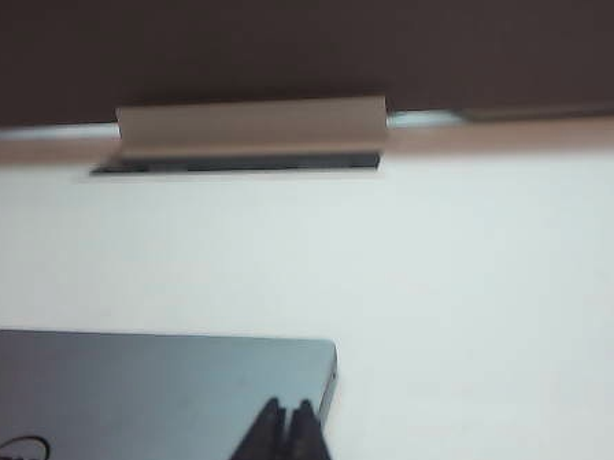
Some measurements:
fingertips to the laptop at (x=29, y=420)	34.8 centimeters
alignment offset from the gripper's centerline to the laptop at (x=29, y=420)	18.5 centimeters left; 23.5 centimeters down
